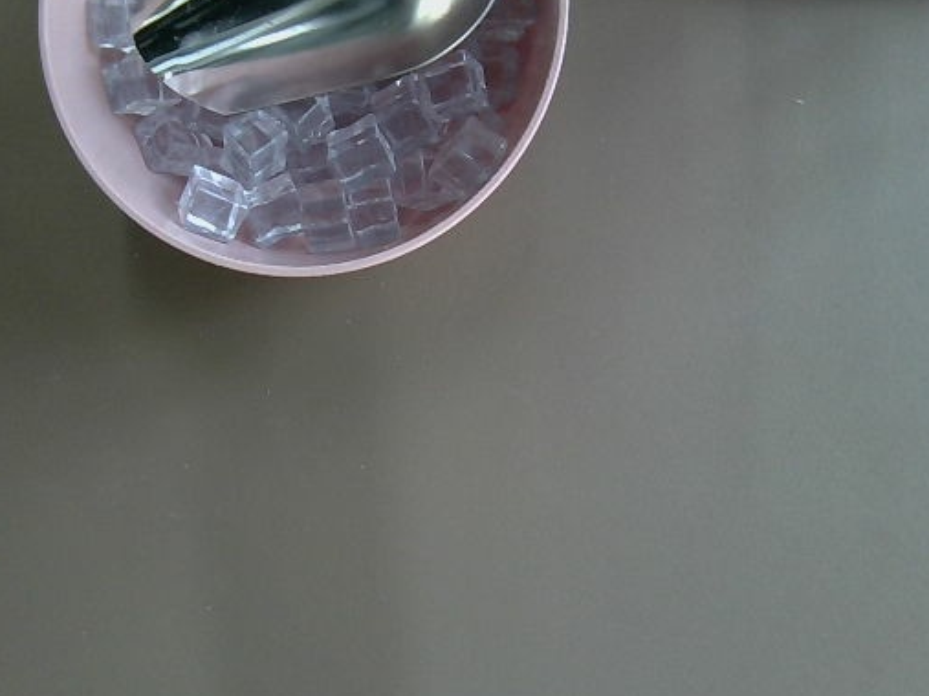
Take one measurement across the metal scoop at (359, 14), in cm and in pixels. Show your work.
Real size ≈ 14.1 cm
Edge pixels: (138, 14), (482, 14)
Size in pixels = 482 - 138 = 344 px
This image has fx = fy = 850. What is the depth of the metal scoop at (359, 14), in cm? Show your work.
Distance from the camera = focal length * real size / size in pixels = 850 * 14.1 / 344 = 34.8 cm
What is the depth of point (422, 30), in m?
0.32
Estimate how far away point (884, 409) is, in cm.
40.1
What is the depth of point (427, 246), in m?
0.42
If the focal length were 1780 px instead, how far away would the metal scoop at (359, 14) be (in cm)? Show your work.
Distance from the camera = focal length * real size / size in pixels = 1780 * 14.1 / 344 = 73.0 cm
